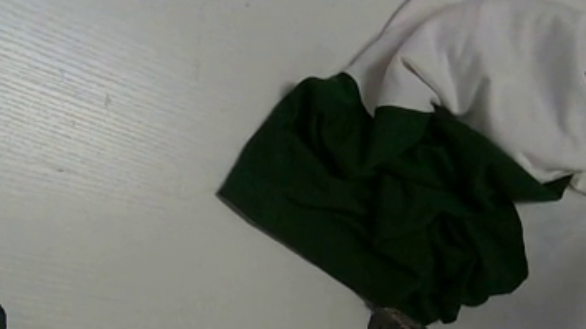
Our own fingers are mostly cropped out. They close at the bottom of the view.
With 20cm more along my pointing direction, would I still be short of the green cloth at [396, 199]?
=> yes
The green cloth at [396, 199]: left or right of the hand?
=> right
